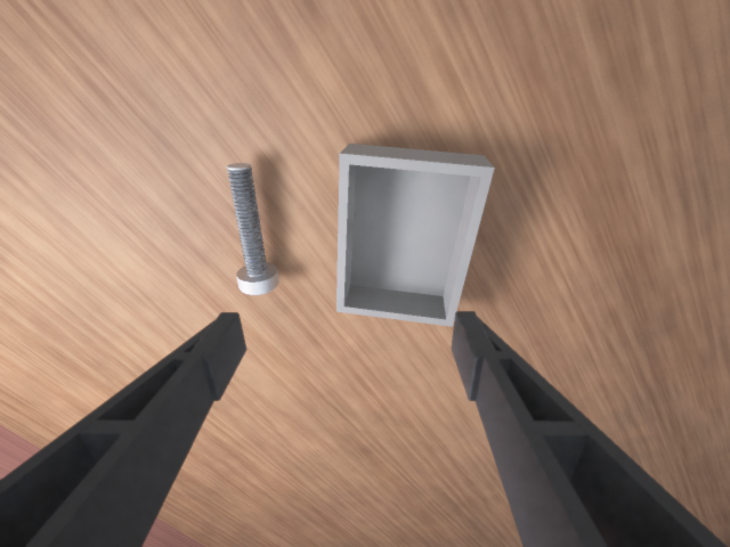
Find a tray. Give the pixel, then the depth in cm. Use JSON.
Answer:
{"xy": [407, 230], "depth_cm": 23.3}

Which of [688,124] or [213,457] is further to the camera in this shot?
[213,457]

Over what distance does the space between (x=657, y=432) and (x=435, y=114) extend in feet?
1.173

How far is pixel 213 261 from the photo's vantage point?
272mm

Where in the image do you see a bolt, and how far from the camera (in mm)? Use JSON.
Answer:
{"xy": [250, 234], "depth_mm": 229}

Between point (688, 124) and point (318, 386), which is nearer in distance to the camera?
point (688, 124)

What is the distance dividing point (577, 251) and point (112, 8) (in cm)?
32.7

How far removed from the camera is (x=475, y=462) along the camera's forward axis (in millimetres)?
370

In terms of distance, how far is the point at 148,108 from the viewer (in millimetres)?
215

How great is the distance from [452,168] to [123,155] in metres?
0.228

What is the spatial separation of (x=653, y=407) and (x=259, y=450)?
0.423 metres

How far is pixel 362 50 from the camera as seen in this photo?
0.604 ft

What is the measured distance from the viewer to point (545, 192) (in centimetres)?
21.1

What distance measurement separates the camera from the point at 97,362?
1.192 feet

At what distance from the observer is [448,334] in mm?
280

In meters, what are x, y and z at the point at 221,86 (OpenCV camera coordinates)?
(-0.089, -0.116, 0.203)

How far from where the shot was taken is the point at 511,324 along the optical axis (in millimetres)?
267

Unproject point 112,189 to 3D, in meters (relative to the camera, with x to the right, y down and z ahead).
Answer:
(-0.192, -0.064, 0.249)

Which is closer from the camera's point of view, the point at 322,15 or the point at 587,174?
the point at 322,15
